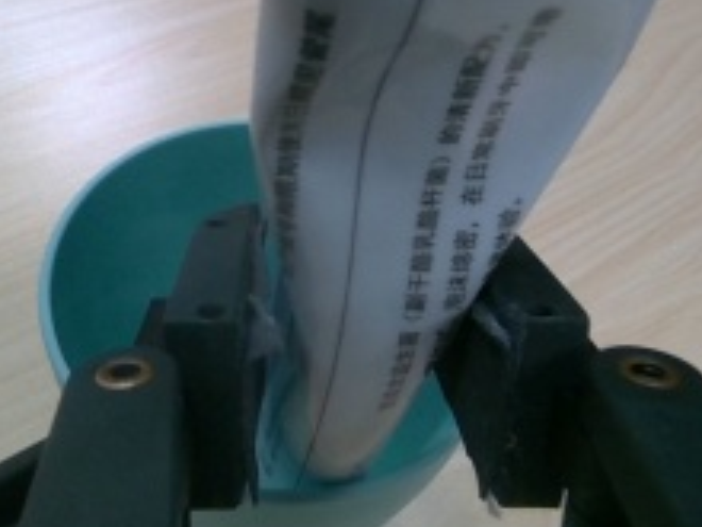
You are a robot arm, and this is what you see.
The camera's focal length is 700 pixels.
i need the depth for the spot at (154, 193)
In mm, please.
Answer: 156 mm
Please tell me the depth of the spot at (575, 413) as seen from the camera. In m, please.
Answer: 0.078 m
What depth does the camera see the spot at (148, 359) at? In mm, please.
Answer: 70 mm
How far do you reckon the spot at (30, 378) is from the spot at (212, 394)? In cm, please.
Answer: 16.4 cm
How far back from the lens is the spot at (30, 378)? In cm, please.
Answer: 21.1 cm
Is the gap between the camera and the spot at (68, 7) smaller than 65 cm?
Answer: yes
